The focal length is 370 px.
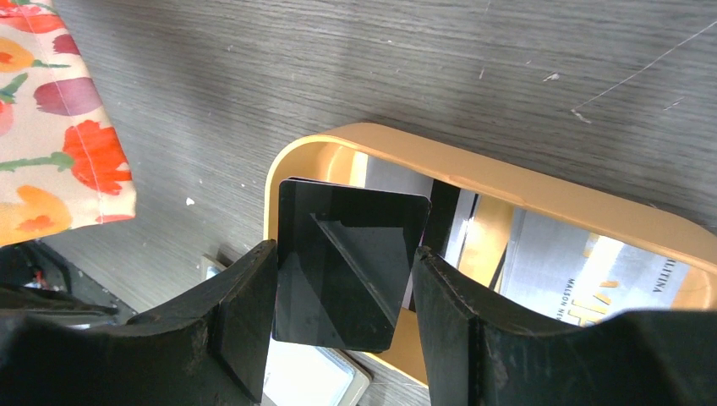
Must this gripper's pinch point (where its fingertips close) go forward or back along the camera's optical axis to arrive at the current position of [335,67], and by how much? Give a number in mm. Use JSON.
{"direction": "forward", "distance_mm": 31}

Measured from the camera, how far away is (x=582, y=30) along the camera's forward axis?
126mm

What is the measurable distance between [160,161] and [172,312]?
24.4 centimetres

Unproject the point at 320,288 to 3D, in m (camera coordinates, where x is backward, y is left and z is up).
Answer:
(-0.144, 0.013, -0.032)

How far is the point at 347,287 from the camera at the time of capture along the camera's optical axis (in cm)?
14.3

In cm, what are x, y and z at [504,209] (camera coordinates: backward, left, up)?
(-15.5, -6.4, -0.1)

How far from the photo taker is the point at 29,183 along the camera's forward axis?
0.141 meters

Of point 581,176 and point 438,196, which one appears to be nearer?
point 581,176

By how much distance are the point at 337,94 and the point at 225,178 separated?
4.45 inches

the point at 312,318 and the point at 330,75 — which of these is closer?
the point at 312,318

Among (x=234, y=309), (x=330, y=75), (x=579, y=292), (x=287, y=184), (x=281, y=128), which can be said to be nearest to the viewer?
(x=234, y=309)

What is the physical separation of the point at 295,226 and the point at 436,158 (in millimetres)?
59

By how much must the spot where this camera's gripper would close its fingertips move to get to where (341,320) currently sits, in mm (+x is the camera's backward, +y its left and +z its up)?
(-1, 2, -28)

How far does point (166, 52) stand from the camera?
240 mm

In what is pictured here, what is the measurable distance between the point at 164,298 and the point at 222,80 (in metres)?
0.254

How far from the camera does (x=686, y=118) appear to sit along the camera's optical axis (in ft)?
0.395

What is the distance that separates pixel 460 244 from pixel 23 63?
0.205 m

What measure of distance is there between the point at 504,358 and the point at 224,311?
0.192 feet

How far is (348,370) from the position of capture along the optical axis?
0.816ft

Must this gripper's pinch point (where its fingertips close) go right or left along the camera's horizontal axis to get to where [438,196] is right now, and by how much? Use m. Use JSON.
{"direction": "right", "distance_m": 0.041}

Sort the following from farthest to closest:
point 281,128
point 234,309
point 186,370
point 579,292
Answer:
point 281,128
point 579,292
point 234,309
point 186,370

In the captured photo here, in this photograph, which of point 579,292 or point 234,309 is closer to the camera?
point 234,309

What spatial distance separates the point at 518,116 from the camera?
146mm

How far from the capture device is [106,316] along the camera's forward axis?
22.0 cm

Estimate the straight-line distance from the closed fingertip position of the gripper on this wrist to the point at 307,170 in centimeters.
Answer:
5.4

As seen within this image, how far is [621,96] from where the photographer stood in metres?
0.127

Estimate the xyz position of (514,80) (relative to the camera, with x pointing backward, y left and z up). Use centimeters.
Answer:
(-14.2, -6.3, 5.0)
